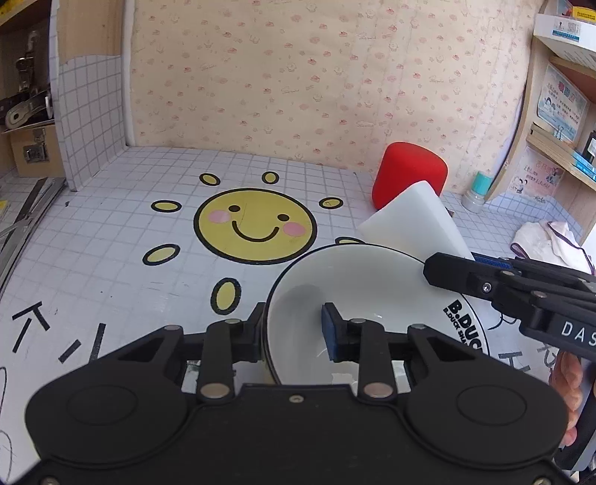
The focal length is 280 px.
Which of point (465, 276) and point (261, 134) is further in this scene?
point (261, 134)

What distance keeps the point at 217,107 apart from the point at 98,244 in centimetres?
24.0

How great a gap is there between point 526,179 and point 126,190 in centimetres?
61.1

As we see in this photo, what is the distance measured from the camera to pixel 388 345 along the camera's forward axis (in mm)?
86

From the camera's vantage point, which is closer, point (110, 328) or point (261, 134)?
point (110, 328)

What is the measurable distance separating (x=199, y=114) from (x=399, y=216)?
316 mm

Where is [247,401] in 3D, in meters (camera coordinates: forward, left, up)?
(0.056, 0.011, -0.036)

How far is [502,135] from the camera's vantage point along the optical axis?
0.329 m

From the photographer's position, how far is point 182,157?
0.345 m

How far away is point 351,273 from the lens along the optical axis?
0.161 m

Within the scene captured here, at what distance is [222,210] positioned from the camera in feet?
0.885

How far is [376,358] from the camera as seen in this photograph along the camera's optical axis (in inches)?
2.85

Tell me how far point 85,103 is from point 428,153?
41.6cm

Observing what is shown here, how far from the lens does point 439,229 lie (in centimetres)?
14.2

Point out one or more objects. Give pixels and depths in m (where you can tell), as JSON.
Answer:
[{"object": "tabletop", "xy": [112, 231], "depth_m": 0.218}, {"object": "white bowl", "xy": [358, 295], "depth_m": 0.162}, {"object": "red speaker", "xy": [410, 179]}, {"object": "small teal-capped bottle", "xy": [475, 190], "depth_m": 0.358}, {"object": "sponge", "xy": [410, 224], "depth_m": 0.152}, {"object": "crumpled cloth", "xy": [548, 243]}]

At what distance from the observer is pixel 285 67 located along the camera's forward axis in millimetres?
300

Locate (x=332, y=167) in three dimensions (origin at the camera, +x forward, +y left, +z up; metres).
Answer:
(0.395, -0.054, 0.114)

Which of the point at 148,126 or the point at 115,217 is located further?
the point at 148,126
